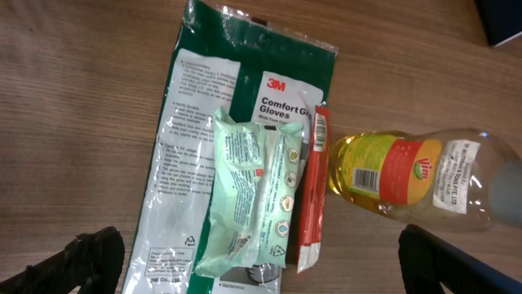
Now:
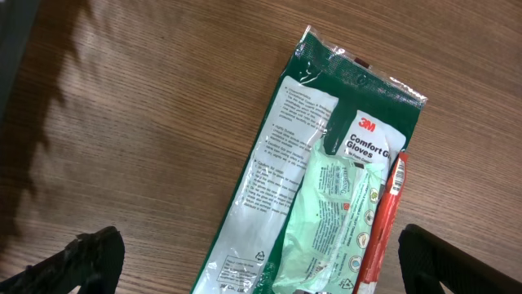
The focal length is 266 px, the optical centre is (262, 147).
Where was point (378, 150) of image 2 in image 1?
[294, 109]
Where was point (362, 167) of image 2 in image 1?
[274, 128]
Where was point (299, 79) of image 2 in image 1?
[195, 50]
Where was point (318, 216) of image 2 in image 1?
[234, 187]
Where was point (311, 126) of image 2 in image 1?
[216, 96]
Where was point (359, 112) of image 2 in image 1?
[265, 73]
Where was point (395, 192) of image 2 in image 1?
[319, 148]
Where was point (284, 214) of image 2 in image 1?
[207, 193]
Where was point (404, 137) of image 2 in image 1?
[320, 91]
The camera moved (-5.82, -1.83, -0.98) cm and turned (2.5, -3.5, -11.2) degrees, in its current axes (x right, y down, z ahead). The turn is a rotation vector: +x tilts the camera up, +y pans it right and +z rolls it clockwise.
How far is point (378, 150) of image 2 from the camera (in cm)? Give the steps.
Same point in image 1: (294, 109)
Lens distortion: small
With the camera's turn undone = (294, 109) rotated by (-2.5, 3.5, 11.2) degrees = (316, 129)
Parallax in x = 316 − 378 = -62 px
Pixels from centre = 316 − 262 = 54 px
Depth = (focal length × move right − pixels from centre × move ahead) ÷ parallax = (266 × (-5.82) − 54 × (-0.98)) ÷ (-62) = (-1548.12 − (-52.92)) ÷ (-62) = -1495.2 ÷ (-62) = 24.1 cm
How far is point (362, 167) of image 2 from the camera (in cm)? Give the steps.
Same point in image 1: (274, 128)
Lens distortion: small
With the camera's turn undone = (274, 128) rotated by (-2.5, 3.5, 11.2) degrees = (293, 144)
Parallax in x = 293 − 362 = -69 px
Pixels from centre = 293 − 262 = 31 px
Depth = (focal length × move right − pixels from centre × move ahead) ÷ parallax = (266 × (-5.82) − 31 × (-0.98)) ÷ (-69) = (-1548.12 − (-30.38)) ÷ (-69) = -1517.74 ÷ (-69) = 22.0 cm
